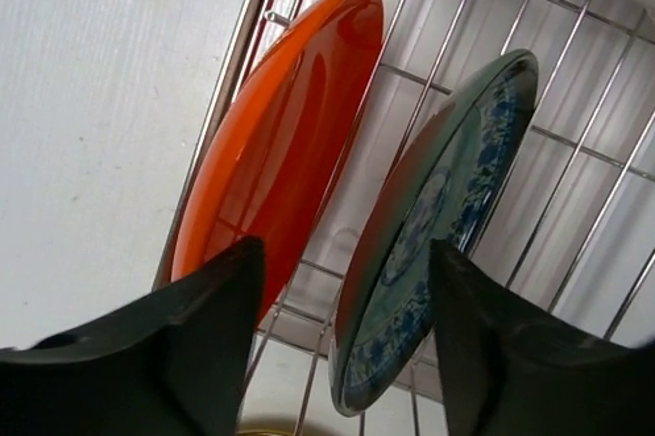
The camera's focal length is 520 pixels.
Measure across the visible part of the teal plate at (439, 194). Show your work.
Real size ~ 12.6 cm
Edges: (337, 407), (505, 55)
Size in the image = sqrt((505 - 337)**2 + (407 - 55)**2) = 390 px
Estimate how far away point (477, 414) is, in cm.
7.7
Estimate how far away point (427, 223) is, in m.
0.221
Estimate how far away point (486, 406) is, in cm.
7.3
